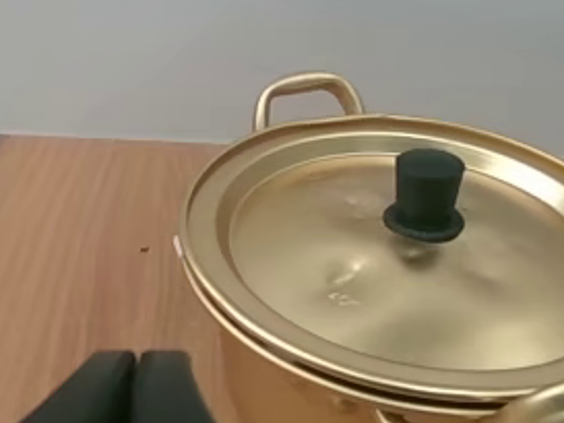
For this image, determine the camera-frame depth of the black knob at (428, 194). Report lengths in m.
~0.274 m

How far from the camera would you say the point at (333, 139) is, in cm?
~34.7 cm

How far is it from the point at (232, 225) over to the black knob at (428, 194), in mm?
~71 mm

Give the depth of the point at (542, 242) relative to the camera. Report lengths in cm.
~29.4 cm

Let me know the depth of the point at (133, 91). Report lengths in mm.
~477 mm

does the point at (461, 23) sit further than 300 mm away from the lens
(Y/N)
Y

